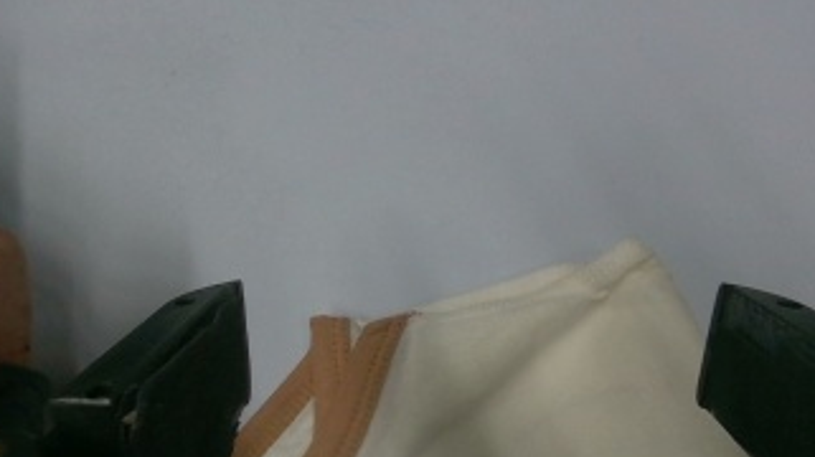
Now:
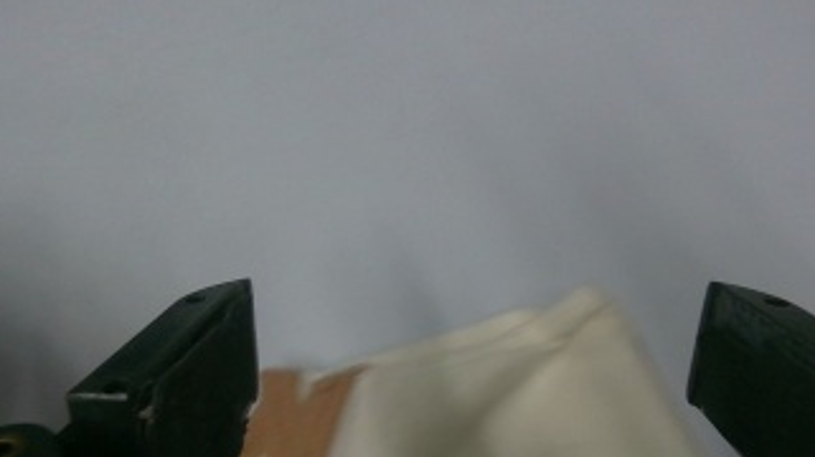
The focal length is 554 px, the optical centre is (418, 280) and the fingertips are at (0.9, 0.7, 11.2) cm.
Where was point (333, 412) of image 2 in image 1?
[384, 355]
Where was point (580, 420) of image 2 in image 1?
[622, 365]
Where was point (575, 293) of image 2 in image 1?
[618, 247]
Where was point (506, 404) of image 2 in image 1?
[550, 351]
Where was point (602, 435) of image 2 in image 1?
[644, 380]
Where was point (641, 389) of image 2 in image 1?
[682, 337]
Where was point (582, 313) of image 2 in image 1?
[625, 266]
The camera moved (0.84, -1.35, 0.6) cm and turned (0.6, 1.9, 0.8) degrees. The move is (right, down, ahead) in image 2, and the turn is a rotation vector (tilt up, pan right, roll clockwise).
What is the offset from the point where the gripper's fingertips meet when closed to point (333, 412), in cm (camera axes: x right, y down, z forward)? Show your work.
Same point in image 1: (384, 355)
Lens distortion: small
With the camera's turn undone = (384, 355) rotated by (-0.6, -1.9, -0.8) degrees = (367, 362)
Disparity in y = 362 - 412 = -50 px
Pixels from centre = 362 - 280 = 82 px
Depth = (focal length * move down - pixels from centre * move ahead) / disparity = (554 * (-1.35) - 82 * 0.6) / (-50) = (-747.9 - 49.2) / (-50) = -797.1 / (-50) = 15.9 cm
Right of the camera = (x - centre x) * depth / focal length = (333 - 418) * 15.9 / 554 = -2.4 cm
Down from the camera = (y - centre y) * depth / focal length = (412 - 280) * 15.9 / 554 = 3.8 cm
Offset = (right, down, depth) - fingertips = (-2.4, 3.8, 15.9) - (0.9, 0.7, 11.2) = (-3.3, 3.1, 4.7) cm
Between the fingers? no
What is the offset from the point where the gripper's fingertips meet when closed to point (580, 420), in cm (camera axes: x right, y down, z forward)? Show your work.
Same point in image 1: (622, 365)
Lens distortion: small
With the camera's turn undone = (622, 365) rotated by (-0.6, -1.9, -0.8) degrees = (603, 367)
Disparity in y = 367 - 420 = -53 px
Pixels from centre = 367 - 280 = 87 px
Depth = (focal length * move down - pixels from centre * move ahead) / disparity = (554 * (-1.35) - 87 * 0.6) / (-53) = (-747.9 - 52.2) / (-53) = -800.1 / (-53) = 15.1 cm
Right of the camera = (x - centre x) * depth / focal length = (580 - 418) * 15.1 / 554 = 4.4 cm
Down from the camera = (y - centre y) * depth / focal length = (420 - 280) * 15.1 / 554 = 3.8 cm
Offset = (right, down, depth) - fingertips = (4.4, 3.8, 15.1) - (0.9, 0.7, 11.2) = (3.5, 3.1, 3.9) cm
Between the fingers? no
